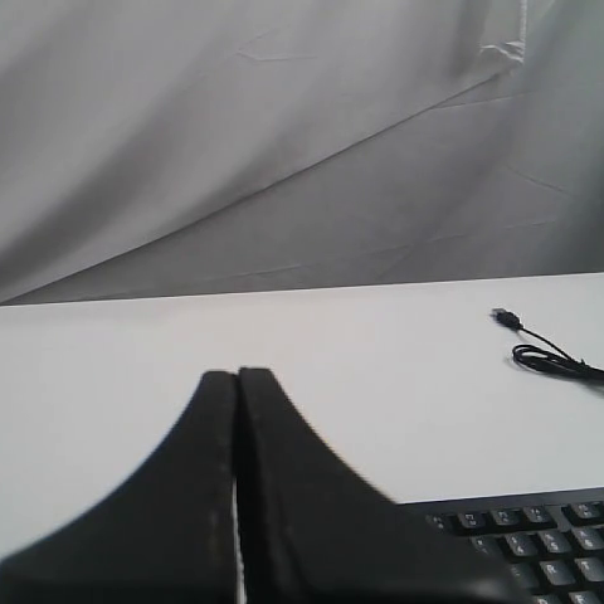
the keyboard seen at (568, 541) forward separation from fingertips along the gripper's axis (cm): 8.2
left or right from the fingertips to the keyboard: right
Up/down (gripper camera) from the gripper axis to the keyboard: down
